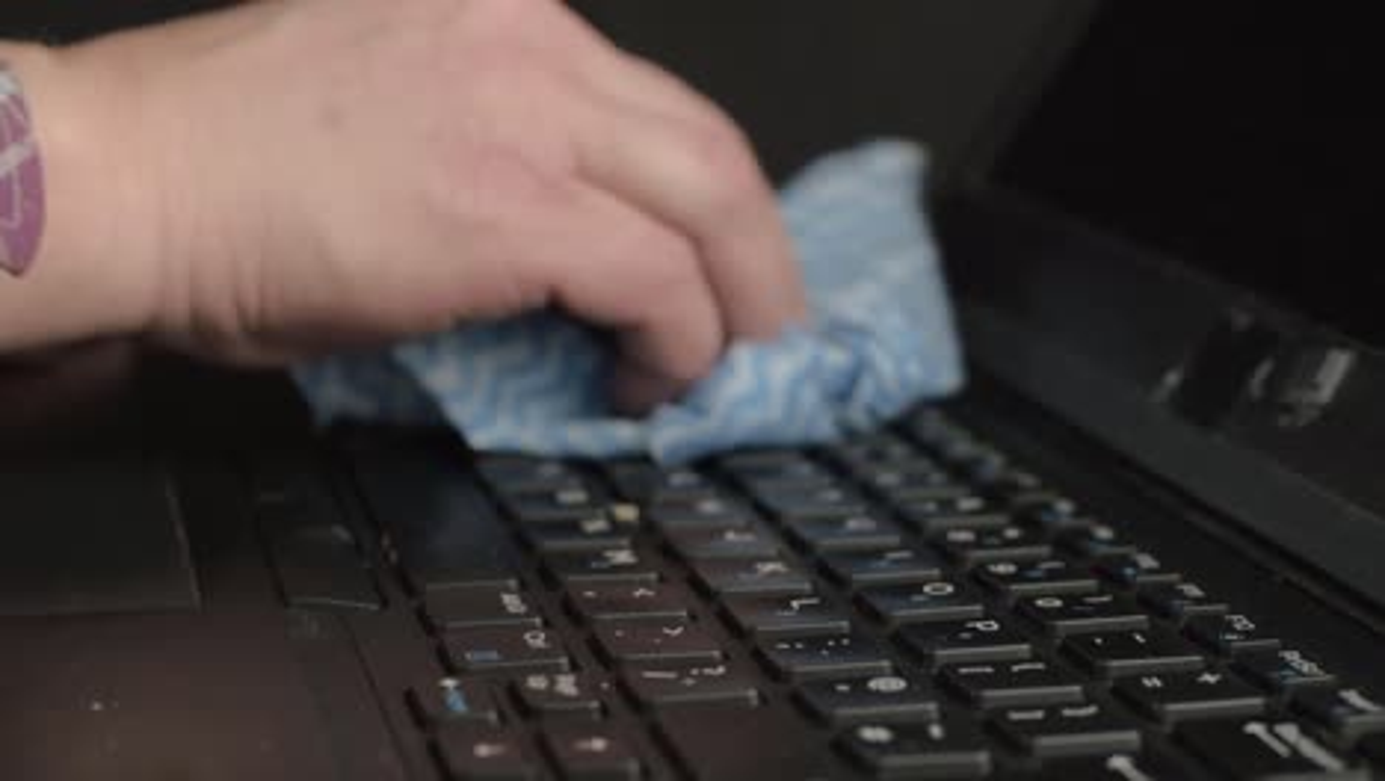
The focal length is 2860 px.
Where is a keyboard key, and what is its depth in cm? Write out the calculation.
Location: (1066, 732)
Edge pixels: (995, 726), (1137, 735)
Span in the image = √((1137 − 995)² + (735 − 726)²) = 142 px
Real span ≈ 1.6 cm
Depth = focal length × real span / span in the image = 2860 × 1.6 / 142 = 32.2 cm
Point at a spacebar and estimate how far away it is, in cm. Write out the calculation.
Location: (433, 513)
Edge pixels: (365, 439), (507, 587)
Span in the image = √((507 − 365)² + (587 − 439)²) = 205 px
Real span ≈ 2.8 cm
Depth = focal length × real span / span in the image = 2860 × 2.8 / 205 = 39.1 cm
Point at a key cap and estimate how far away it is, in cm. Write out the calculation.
Location: (1191, 696)
Edge pixels: (1114, 690), (1265, 699)
Span in the image = √((1265 − 1114)² + (699 − 690)²) = 151 px
Real span ≈ 1.7 cm
Depth = focal length × real span / span in the image = 2860 × 1.7 / 151 = 32.2 cm
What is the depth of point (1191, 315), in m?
0.418
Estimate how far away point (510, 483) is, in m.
0.399
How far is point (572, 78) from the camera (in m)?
0.411
